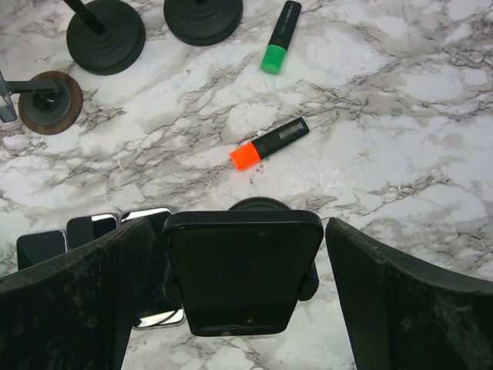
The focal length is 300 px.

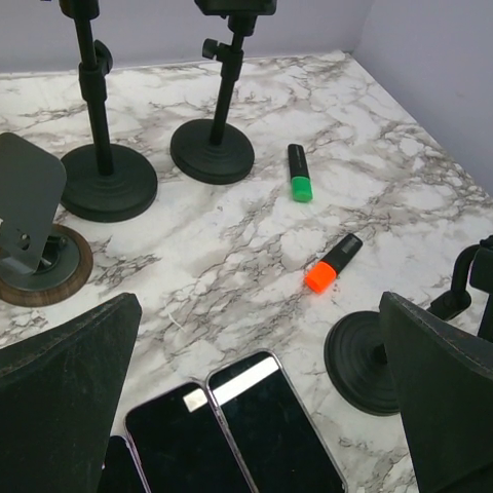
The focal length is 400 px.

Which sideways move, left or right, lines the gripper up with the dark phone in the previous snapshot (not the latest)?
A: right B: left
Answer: B
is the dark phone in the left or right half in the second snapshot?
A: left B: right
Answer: A
